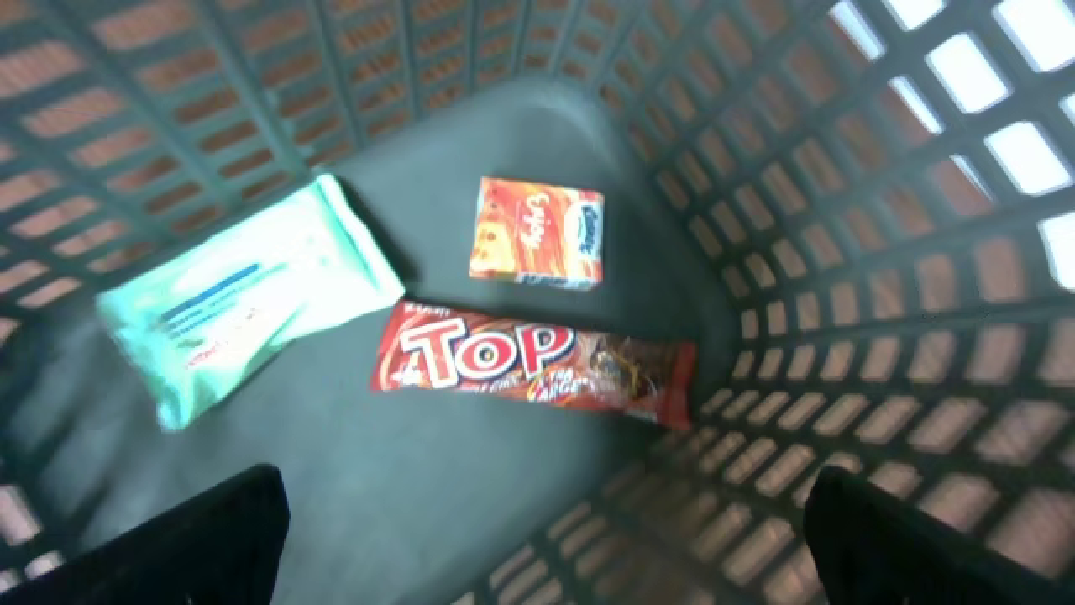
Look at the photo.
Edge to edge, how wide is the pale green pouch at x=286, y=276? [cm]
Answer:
approx. 6.6 cm
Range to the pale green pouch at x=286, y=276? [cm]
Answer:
approx. 26.9 cm
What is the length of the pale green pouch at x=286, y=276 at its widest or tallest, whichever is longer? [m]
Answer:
approx. 0.124 m
